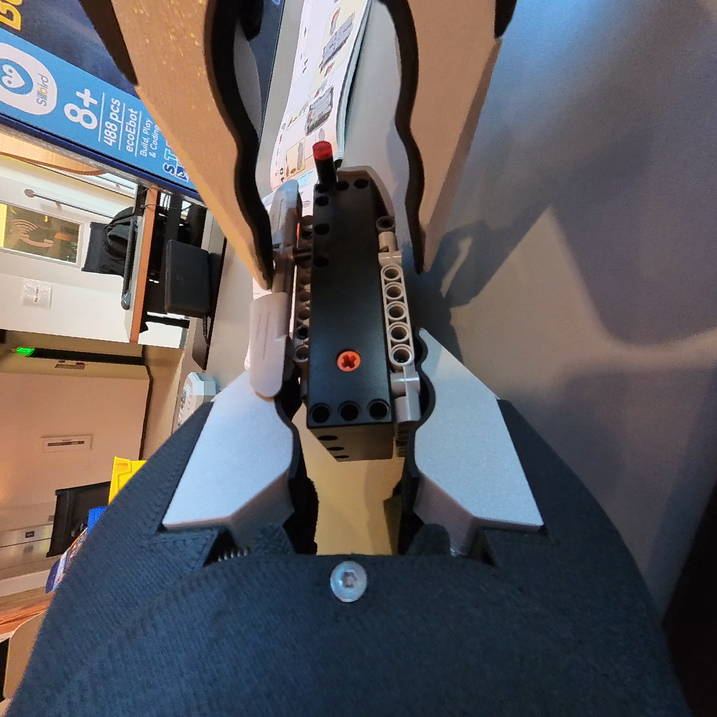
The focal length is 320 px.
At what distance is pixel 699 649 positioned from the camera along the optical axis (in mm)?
67

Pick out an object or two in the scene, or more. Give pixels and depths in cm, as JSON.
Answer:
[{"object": "grey worktop", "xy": [593, 270], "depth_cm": 10.0}, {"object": "blue product box", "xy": [65, 87], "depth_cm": 27.1}, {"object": "open instruction booklet", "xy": [325, 78], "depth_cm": 24.3}, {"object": "red-tipped pin", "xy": [323, 152], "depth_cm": 12.5}]

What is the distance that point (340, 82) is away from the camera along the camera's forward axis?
219 millimetres

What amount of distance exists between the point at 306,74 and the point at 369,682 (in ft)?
1.261

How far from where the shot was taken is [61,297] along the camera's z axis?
3.477 metres

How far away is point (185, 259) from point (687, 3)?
1.772 ft

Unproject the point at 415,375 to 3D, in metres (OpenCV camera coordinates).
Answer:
(0.017, 0.005, 0.093)

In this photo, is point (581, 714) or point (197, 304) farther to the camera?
point (197, 304)

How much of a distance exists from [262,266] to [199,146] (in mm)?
37

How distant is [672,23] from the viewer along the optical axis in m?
0.092

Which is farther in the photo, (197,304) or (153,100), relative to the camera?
(197,304)

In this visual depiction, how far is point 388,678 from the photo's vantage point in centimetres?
4.1

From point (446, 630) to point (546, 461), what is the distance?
0.045 m

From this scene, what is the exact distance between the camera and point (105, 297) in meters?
3.691

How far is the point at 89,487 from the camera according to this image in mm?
2363

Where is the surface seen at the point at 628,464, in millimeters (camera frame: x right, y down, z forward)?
(77, 30, 89)

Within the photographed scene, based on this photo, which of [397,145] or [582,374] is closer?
[582,374]

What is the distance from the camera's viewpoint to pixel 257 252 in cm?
10.6
